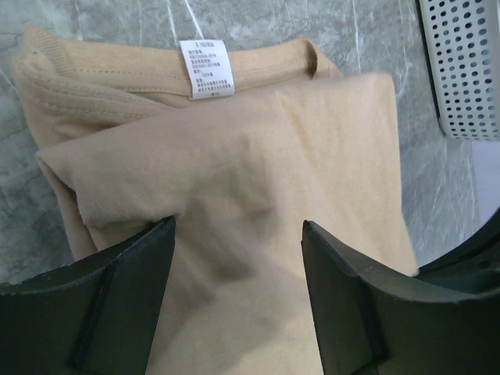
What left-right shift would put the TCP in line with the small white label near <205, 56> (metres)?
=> 0.019 m left
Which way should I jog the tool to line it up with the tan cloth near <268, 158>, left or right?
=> Right
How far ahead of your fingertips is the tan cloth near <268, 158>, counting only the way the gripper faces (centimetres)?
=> ~3.4 cm
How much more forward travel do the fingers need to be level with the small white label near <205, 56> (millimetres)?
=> ~79 mm
